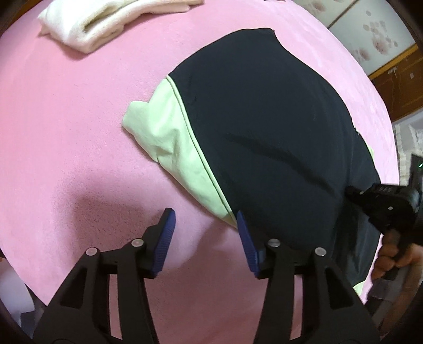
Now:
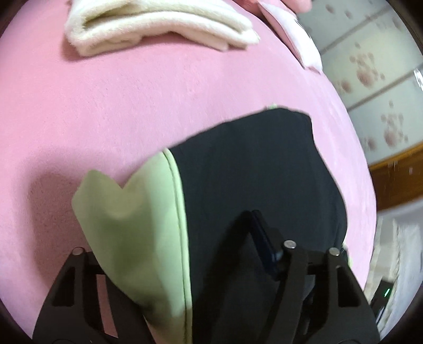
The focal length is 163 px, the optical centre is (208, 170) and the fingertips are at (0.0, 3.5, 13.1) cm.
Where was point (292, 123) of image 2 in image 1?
[256, 37]
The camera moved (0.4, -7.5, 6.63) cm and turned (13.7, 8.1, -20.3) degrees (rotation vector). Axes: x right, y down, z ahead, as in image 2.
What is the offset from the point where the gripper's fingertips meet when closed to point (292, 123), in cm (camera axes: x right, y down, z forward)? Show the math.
Match in image 1: (256, 37)
Lens distortion: too large to triangulate
Estimated depth ≈ 21.3 cm
Right of the camera ≈ 12.5 cm
Down from the camera ≈ -7.0 cm
From the fingertips = (right, down, depth) - fingertips = (12.5, -7.0, 21.3) - (0.0, 3.5, 13.1) = (12.5, -10.5, 8.2) cm
Is that point where the fingertips would close? no
